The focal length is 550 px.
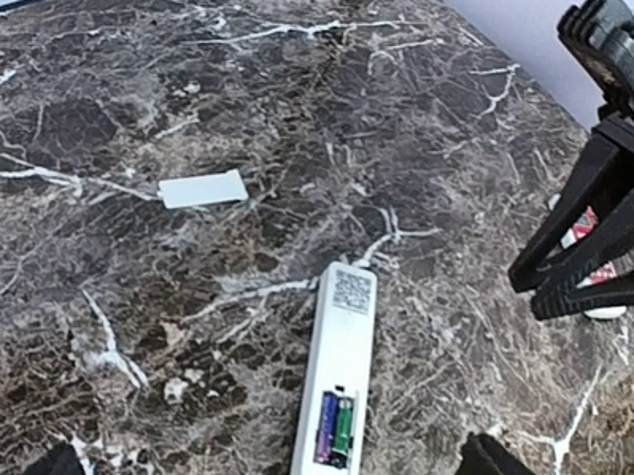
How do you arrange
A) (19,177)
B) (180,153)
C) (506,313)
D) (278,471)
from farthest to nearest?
(506,313)
(180,153)
(19,177)
(278,471)

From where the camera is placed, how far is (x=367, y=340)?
347 millimetres

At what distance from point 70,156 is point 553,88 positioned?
26.60 inches

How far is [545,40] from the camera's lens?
2.353 feet

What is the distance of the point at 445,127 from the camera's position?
53.7 centimetres

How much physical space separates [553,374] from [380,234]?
187 mm

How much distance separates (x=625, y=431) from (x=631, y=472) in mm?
38

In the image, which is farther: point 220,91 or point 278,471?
point 220,91

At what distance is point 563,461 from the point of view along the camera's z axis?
1.221 ft

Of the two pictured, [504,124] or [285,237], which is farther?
[504,124]

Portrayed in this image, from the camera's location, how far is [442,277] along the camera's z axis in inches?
16.81

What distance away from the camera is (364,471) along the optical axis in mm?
320

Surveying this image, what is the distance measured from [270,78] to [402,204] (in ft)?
0.545

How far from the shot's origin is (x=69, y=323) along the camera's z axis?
0.301 metres

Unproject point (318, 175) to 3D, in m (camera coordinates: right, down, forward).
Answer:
(0.001, -0.050, 0.439)

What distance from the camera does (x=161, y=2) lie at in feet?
1.615

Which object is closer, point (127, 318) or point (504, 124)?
point (127, 318)

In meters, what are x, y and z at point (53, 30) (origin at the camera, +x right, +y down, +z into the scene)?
(-0.234, -0.182, 0.421)

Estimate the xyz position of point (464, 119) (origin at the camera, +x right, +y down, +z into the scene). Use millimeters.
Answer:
(159, -122, 559)

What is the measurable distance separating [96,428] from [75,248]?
4.64 inches

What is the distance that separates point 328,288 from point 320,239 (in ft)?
0.186

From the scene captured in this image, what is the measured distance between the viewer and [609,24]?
170 millimetres

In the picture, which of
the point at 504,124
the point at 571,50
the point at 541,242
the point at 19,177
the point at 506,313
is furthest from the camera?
the point at 504,124
